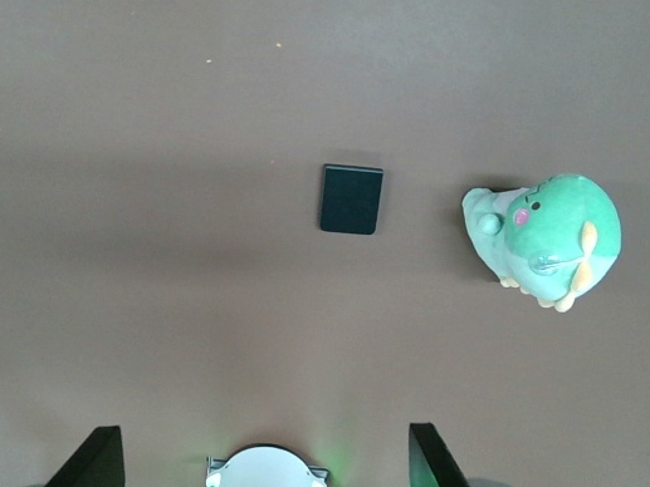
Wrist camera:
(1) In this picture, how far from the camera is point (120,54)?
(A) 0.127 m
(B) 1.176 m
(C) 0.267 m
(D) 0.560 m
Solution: D
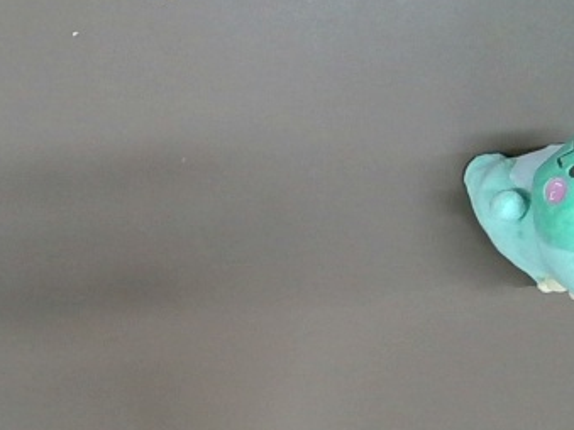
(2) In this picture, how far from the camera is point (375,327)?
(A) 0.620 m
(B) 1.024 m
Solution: A
